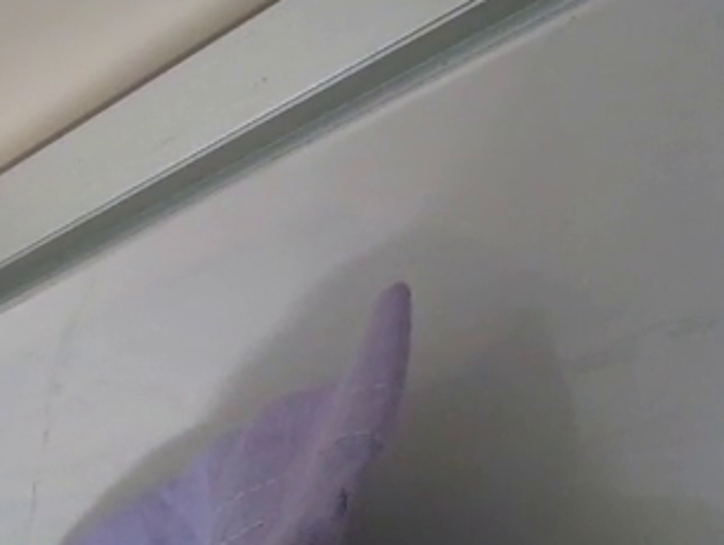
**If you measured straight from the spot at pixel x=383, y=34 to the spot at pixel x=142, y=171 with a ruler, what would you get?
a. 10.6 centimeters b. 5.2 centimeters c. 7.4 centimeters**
b. 5.2 centimeters

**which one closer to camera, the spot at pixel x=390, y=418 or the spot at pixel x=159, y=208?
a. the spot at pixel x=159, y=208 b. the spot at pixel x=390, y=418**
b. the spot at pixel x=390, y=418

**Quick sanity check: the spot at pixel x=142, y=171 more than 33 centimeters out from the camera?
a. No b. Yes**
a. No

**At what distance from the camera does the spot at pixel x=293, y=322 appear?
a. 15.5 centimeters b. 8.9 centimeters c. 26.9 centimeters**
a. 15.5 centimeters

